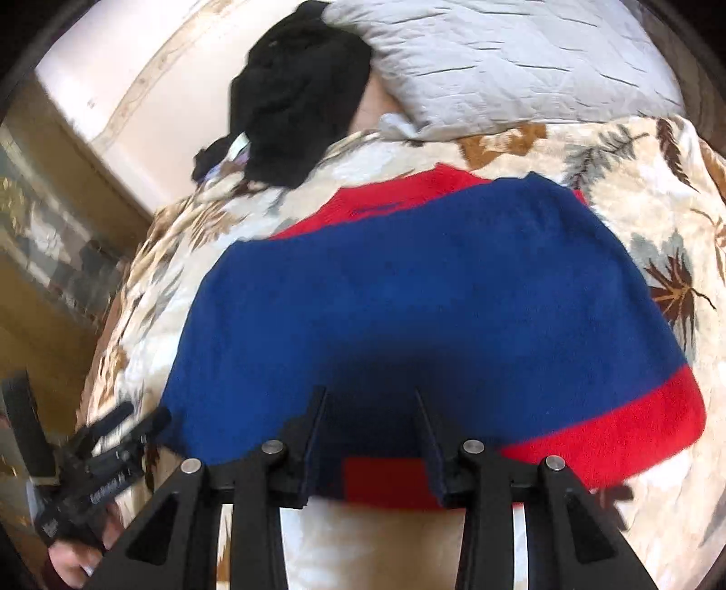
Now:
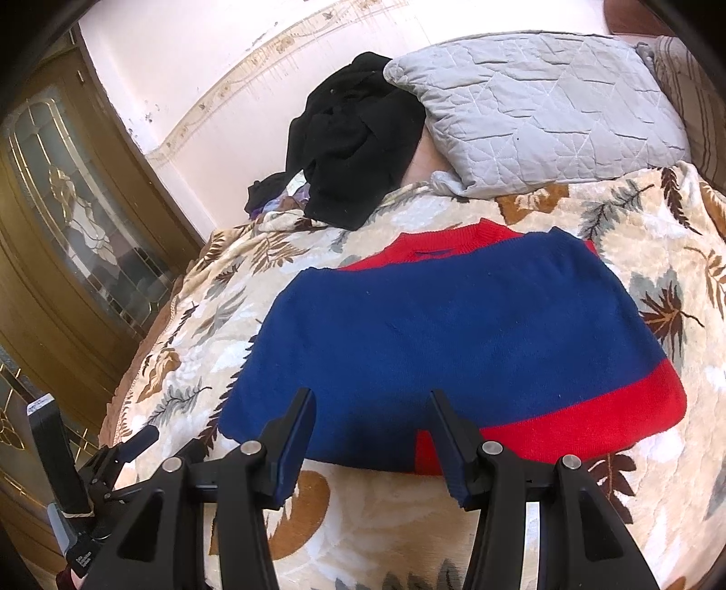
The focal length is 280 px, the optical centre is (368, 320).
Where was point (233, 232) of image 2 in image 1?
[176, 206]
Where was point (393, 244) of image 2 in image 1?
[331, 202]
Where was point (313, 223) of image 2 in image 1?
[251, 186]
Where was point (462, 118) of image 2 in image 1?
[413, 51]
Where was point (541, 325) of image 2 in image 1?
[518, 306]
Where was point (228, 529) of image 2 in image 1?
on the gripper
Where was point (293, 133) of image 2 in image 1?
[234, 93]
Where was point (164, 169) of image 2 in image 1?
[109, 153]
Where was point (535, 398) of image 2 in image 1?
[509, 418]
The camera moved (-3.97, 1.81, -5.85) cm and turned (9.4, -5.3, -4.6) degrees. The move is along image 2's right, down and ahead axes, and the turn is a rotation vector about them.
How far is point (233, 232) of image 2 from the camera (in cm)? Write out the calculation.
Same point in image 1: (176, 206)
Lens distortion: too large to triangulate
Estimated depth ≈ 71.6 cm
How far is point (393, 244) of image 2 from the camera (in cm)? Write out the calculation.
Same point in image 1: (331, 202)
Lens distortion: too large to triangulate
Estimated depth ≈ 37.1 cm
